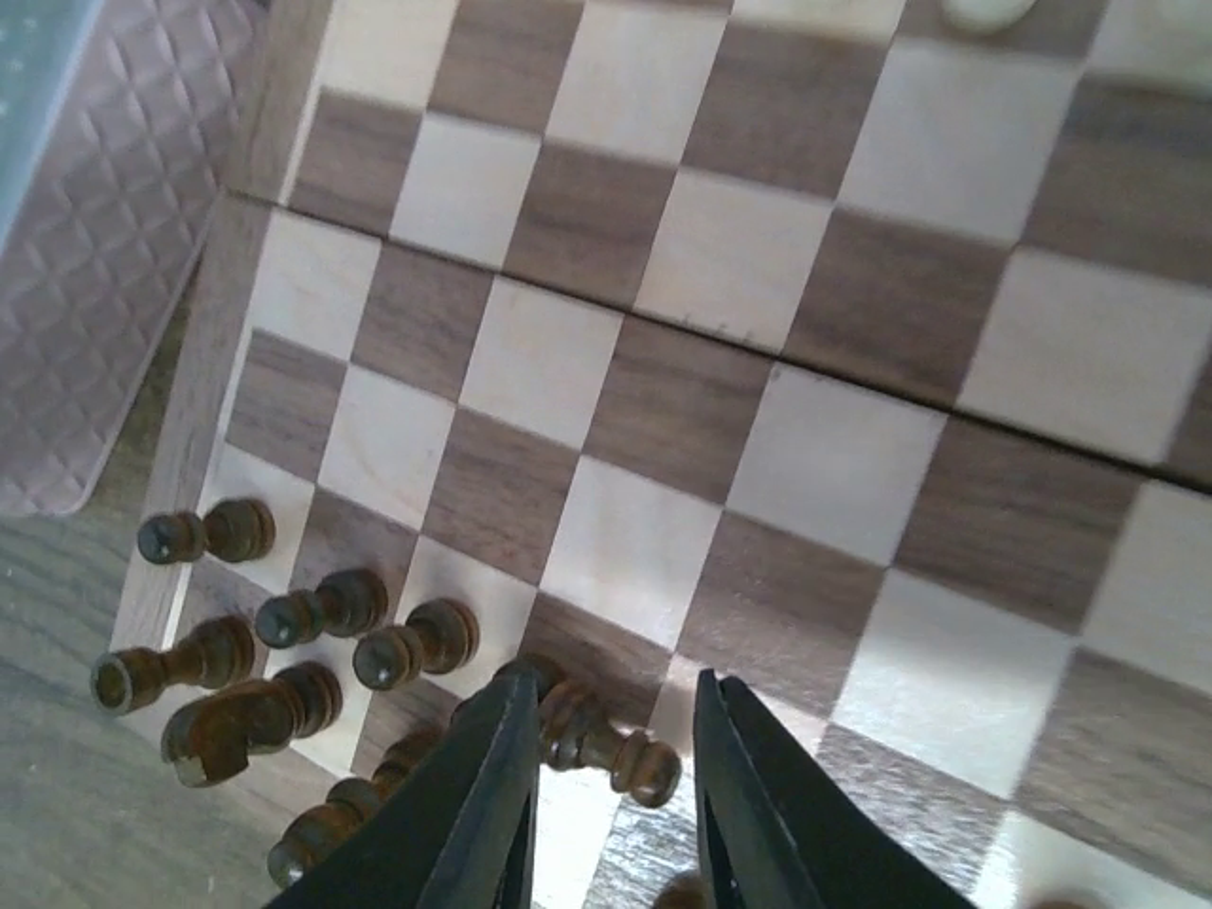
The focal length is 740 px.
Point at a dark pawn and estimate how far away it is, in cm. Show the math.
Position in the image: (347, 605)
Endpoints: (255, 621), (387, 595)
Span in pixels = √((387 - 255)² + (621 - 595)²) = 135 px
Actual span ≈ 2.8 cm
Depth = focal length × actual span / span in pixels = 740 × 2.8 / 135 = 15.3 cm
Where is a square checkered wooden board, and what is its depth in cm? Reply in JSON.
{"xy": [523, 396], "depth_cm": 15.4}
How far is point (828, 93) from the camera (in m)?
0.13
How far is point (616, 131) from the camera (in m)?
0.15
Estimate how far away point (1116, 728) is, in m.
0.12
